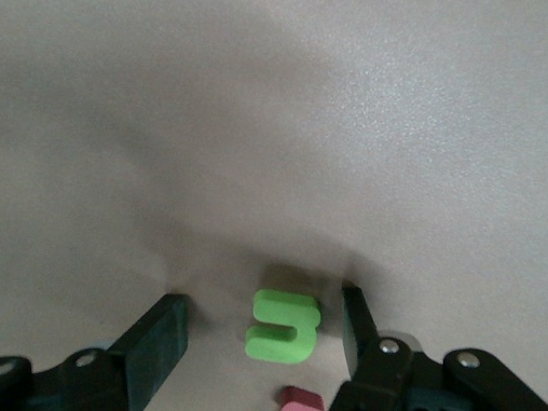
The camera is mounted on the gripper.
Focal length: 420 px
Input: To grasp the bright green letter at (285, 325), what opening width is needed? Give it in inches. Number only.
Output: 0.9
